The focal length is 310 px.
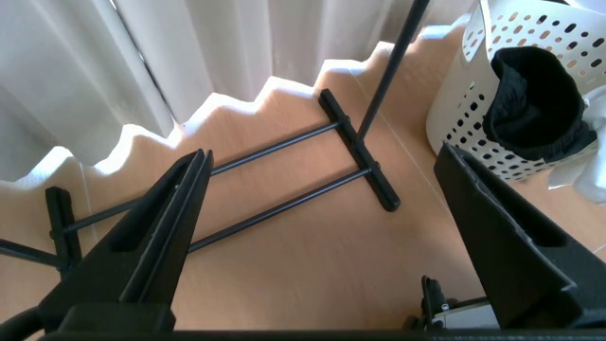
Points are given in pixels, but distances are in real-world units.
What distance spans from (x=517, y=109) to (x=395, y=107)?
1.393ft

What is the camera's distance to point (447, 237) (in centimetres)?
76.7

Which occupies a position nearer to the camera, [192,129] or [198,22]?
[198,22]

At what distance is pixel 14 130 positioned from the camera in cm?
63.9

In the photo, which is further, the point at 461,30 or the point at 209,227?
the point at 461,30

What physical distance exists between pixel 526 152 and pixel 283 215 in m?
0.517

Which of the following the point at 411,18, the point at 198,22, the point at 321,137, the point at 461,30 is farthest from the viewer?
the point at 461,30

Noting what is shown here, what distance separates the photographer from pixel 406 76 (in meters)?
1.011

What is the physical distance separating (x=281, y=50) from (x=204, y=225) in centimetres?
49.0

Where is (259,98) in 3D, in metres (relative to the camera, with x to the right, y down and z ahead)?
(-0.118, -0.213, 0.927)

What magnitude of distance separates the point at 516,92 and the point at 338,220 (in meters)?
0.453

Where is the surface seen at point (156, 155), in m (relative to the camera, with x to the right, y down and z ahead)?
(-0.382, -0.036, 0.828)

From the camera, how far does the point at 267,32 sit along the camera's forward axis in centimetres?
73.3

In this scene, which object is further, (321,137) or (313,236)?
(321,137)

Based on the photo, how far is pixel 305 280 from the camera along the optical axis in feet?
2.318

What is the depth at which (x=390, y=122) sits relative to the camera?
0.920 metres

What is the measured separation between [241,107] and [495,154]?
2.195ft

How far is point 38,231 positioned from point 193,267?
37.4 centimetres

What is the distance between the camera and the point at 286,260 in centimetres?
72.4

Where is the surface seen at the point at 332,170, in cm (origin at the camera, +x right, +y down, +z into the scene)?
(9.0, 0.4, 83.5)

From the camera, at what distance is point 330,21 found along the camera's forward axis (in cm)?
75.0

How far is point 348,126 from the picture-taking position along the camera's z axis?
2.841ft

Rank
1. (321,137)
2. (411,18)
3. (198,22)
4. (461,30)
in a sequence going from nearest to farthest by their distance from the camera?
(411,18)
(198,22)
(321,137)
(461,30)
